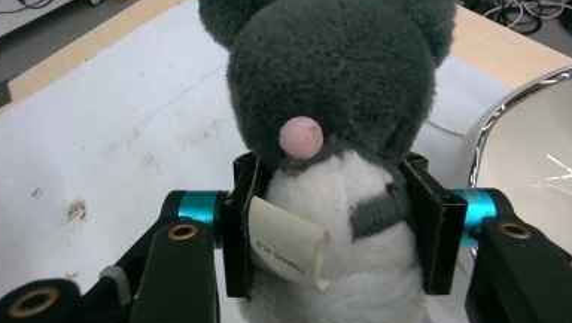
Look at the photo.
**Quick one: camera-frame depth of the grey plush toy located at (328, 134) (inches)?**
Depth: 2.8 inches.

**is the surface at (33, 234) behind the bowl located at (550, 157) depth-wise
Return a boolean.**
True

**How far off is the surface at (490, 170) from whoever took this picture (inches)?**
Approximately 6.7 inches.

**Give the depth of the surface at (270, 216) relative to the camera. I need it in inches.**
The surface at (270, 216) sits about 2.8 inches away.

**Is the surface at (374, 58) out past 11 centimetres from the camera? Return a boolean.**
False

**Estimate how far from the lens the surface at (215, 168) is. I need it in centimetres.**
Maybe 27.0 centimetres.

